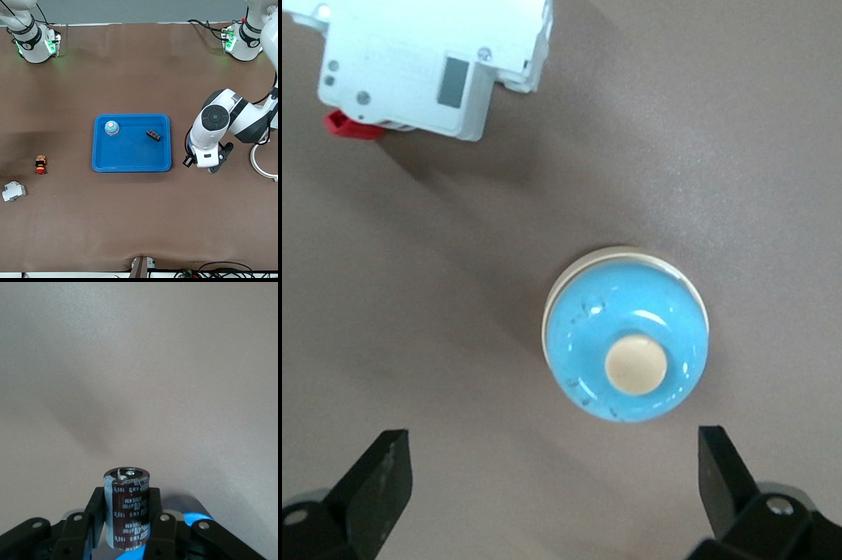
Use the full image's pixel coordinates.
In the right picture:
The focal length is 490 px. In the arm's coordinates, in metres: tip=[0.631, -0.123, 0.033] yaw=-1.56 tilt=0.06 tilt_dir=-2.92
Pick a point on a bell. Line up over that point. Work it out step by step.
Bell: at (625, 351)
Spot straight below the gripper: (557, 386)
Gap right in the image: about 0.024 m
Gap up in the image: about 0.029 m
Image right, in the arm's axes = (cos(yaw), sin(yaw)) = (cos(-1.56), sin(-1.56)) = (0.011, -1.000)
Image up, in the arm's axes = (-sin(yaw), cos(yaw)) = (1.000, 0.011)
Move = gap right * image right + gap up * image up = 0.024 * (0.011, -1.000) + 0.029 * (1.000, 0.011) = (0.029, -0.024) m
Goal = tip + move = (0.631, -0.123) + (0.029, -0.024) = (0.660, -0.147) m
Length of the move = sqrt(0.029^2 + (-0.024)^2) = 0.038 m
Lined up before moving (within 0.02 m)? 0.038 >= 0.02, so no
